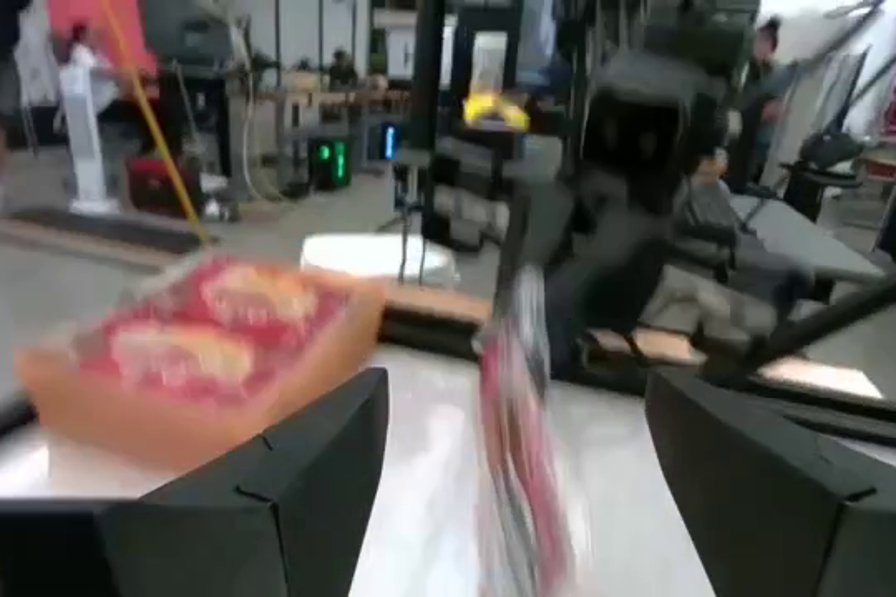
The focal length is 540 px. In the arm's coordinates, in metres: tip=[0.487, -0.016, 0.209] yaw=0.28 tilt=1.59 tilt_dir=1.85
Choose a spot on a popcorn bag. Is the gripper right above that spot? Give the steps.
Popcorn bag: pixel (168, 380)
Spot straight below the gripper: below the image
Offset right in the image ≈ -0.201 m
Offset up in the image ≈ 0.226 m
Image right, in the arm's axes = (cos(yaw), sin(yaw)) = (cos(0.28), sin(0.28)) = (0.961, 0.276)
Image up, in the arm's axes = (-sin(yaw), cos(yaw)) = (-0.276, 0.961)
Move = offset right × image right + offset up × image up = -0.201 × (0.961, 0.276) + 0.226 × (-0.276, 0.961) = (-0.256, 0.162) m
Target = tip + move = (0.487, -0.016) + (-0.256, 0.162) = (0.231, 0.146) m
Length of the move = √((-0.256)² + 0.162²) = 0.303 m
Lined up (within 0.02 m)? 0.303 ≥ 0.02, so no
